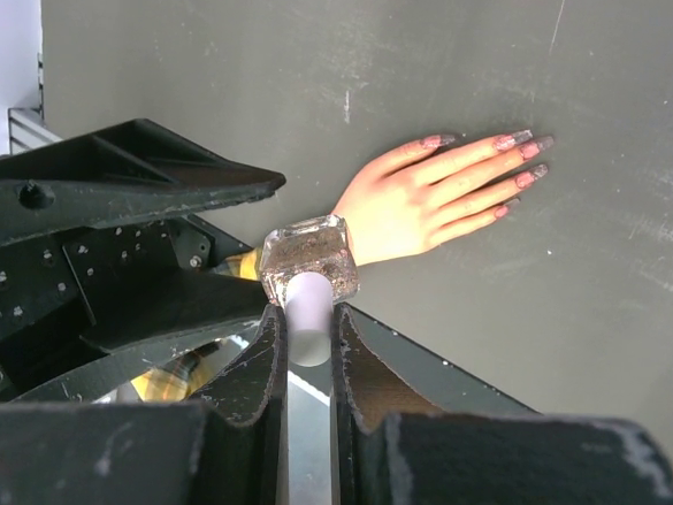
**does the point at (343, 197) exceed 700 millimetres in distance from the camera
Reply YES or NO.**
NO.

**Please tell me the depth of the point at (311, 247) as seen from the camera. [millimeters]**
About 168 millimetres.

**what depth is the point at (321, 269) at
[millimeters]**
About 162 millimetres.

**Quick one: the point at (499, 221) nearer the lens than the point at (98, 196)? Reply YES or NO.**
NO.

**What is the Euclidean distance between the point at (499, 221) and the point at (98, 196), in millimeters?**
About 297 millimetres.

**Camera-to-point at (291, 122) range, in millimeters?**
About 423 millimetres.

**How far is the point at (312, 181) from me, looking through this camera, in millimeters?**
About 431 millimetres.

